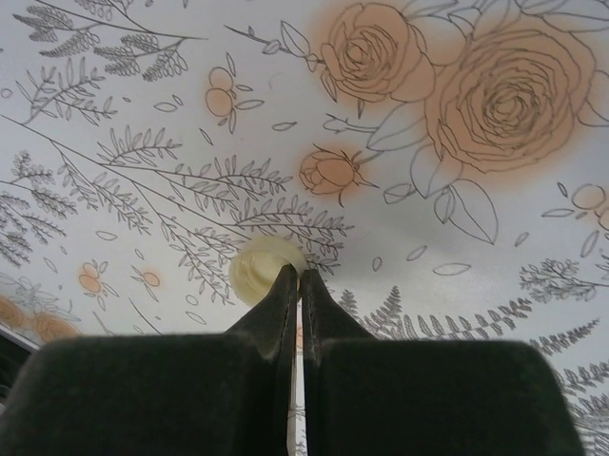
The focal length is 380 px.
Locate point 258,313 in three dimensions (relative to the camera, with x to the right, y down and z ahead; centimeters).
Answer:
(-1.2, 2.2, 9.4)

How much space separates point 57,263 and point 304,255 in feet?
0.462

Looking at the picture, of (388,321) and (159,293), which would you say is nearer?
(388,321)

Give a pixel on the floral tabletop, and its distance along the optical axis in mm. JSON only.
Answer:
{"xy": [457, 285], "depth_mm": 136}

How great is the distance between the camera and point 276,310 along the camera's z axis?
0.318ft

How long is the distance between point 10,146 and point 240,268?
0.389 ft

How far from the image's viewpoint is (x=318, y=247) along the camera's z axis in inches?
5.73

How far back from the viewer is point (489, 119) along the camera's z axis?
0.354 feet

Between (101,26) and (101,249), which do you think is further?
(101,249)

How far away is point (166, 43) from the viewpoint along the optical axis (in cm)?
12.5

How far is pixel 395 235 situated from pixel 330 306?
0.046m

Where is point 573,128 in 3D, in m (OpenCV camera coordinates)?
(0.074, -0.027, 0.103)

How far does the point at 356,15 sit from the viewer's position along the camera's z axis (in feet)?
0.345

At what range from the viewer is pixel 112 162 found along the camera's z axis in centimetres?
15.5

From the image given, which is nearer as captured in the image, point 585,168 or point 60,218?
point 585,168

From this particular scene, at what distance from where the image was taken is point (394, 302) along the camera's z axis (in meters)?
0.147

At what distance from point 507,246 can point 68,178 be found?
7.12 inches

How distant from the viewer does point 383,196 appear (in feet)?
0.420
